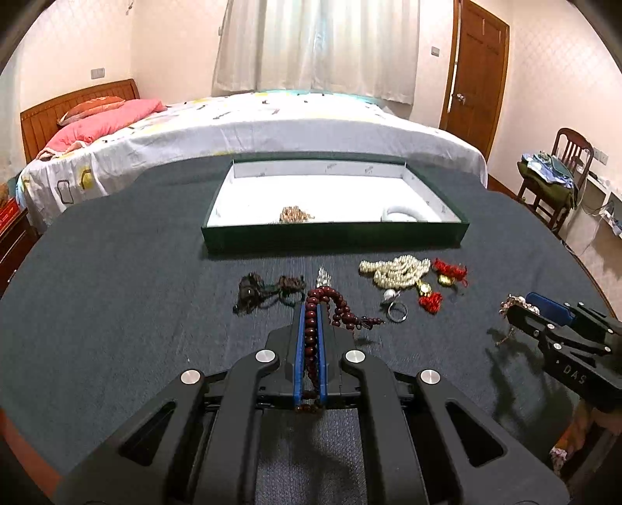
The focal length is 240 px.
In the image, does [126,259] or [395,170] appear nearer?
[126,259]

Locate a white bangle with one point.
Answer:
(403,211)

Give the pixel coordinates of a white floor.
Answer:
(334,197)

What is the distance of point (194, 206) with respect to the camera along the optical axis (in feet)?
1.06

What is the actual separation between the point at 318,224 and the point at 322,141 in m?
0.43

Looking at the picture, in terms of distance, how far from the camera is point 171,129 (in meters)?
0.54

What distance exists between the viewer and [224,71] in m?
1.42

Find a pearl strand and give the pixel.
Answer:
[397, 270]

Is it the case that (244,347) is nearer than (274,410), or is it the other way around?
(274,410)

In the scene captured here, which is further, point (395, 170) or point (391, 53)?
point (391, 53)

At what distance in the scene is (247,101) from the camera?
1063mm

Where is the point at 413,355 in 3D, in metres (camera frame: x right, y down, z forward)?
(0.082, 0.084, 0.169)

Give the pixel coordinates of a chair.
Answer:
(546, 193)

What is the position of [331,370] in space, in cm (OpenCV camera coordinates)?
(0.6, 3.7, 6.9)

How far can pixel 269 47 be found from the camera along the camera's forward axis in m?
1.31

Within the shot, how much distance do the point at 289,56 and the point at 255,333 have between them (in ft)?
6.48

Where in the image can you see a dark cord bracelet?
[268,291]

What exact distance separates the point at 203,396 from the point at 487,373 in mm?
218

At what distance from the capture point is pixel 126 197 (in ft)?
1.15

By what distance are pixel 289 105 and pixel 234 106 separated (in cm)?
26.5

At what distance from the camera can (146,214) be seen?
30.6 centimetres

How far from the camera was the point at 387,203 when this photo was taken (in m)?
0.36

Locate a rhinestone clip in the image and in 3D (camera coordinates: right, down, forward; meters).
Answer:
[324,277], at (0.011, 0.024, 0.221)
